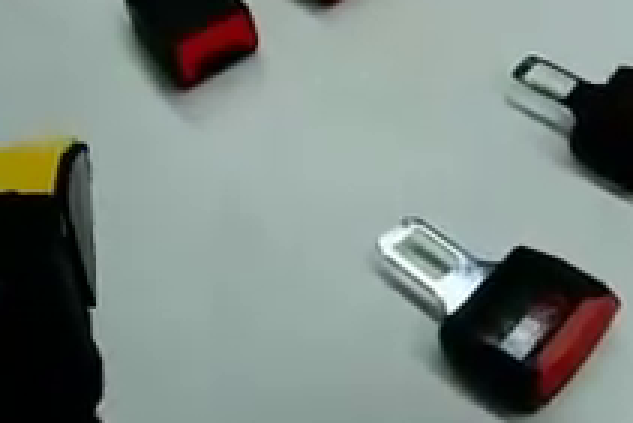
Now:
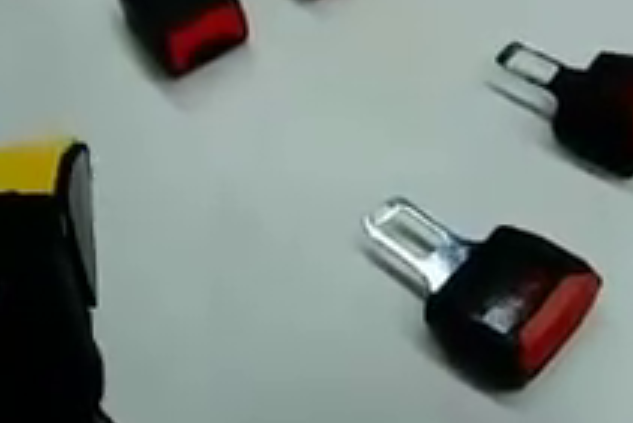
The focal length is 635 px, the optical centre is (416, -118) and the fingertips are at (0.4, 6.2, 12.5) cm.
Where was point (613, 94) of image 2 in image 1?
[632, 110]
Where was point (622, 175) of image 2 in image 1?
out of view
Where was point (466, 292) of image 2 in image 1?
[482, 314]
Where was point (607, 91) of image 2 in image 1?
[626, 106]
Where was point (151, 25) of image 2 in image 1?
[159, 34]
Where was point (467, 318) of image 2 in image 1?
[483, 341]
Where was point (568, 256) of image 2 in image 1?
[586, 278]
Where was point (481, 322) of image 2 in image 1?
[497, 346]
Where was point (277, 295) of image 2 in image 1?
[287, 313]
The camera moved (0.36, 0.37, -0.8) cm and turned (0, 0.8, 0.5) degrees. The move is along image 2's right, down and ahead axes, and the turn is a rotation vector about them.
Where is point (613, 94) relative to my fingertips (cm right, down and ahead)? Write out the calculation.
Same point in image 1: (632, 110)
Lens distortion: too large to triangulate
Depth by eye: about 25.8 cm
Right of the camera: about 8.6 cm
Down from the camera: about 9.3 cm
From the fingertips = (right, down, depth) - fingertips = (8.6, 9.3, 25.8) - (0.4, 6.2, 12.5) = (8.2, 3.1, 13.3) cm
Between the fingers? no
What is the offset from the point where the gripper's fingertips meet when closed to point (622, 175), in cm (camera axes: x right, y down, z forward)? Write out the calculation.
Same point in image 1: out of view, so can't triangulate
Depth by eye: about 24.8 cm
Right of the camera: about 9.1 cm
Down from the camera: about 12.9 cm
From the fingertips = (right, down, depth) - fingertips = (9.1, 12.9, 24.8) - (0.4, 6.2, 12.5) = (8.7, 6.7, 12.3) cm
Between the fingers? no
